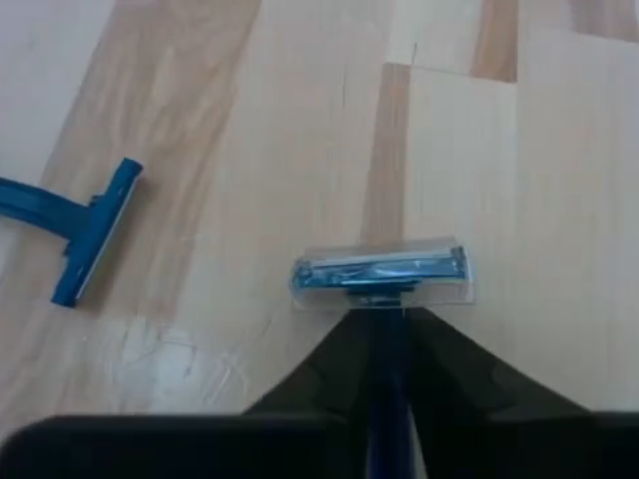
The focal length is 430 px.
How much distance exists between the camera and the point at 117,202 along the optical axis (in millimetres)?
99

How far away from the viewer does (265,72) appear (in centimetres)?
11.2

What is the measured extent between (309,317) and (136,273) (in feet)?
0.129

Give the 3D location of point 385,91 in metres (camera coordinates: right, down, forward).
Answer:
(0.017, -0.038, 0.110)

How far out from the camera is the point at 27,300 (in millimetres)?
97

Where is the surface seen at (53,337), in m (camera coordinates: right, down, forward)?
(-0.056, 0.021, 0.094)

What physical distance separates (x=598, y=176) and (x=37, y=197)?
0.131m

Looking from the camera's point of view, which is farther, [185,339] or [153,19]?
[153,19]

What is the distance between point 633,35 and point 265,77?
0.338 ft

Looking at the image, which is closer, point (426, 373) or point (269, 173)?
point (426, 373)

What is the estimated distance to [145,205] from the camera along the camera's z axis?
0.335 ft

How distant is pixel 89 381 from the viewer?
0.091 m

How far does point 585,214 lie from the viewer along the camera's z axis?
9.9 cm

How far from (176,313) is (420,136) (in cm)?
7.0

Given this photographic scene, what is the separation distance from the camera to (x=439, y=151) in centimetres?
10.4

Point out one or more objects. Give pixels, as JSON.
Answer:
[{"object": "blue razor", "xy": [380, 272]}]

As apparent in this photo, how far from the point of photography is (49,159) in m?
0.106
